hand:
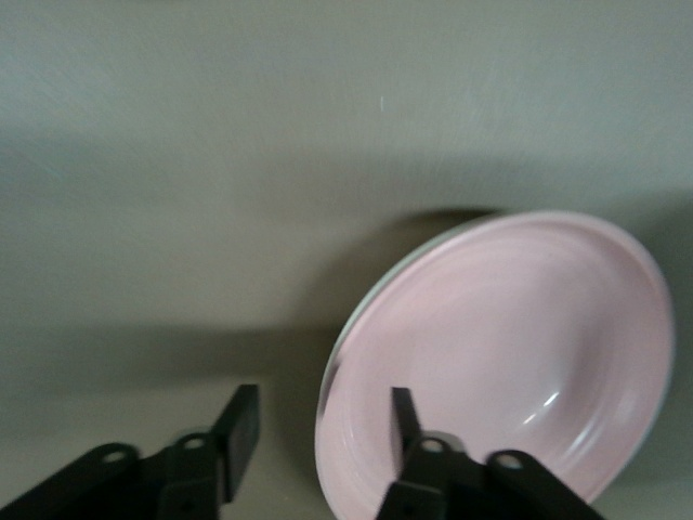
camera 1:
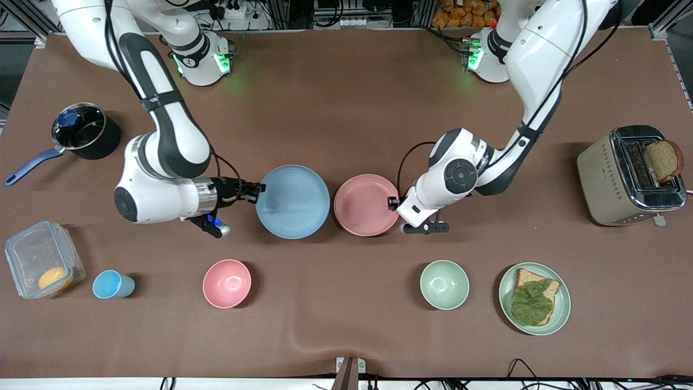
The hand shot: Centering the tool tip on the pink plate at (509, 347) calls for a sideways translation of 92 mm to the right.
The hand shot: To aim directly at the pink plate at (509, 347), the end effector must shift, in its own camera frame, up.
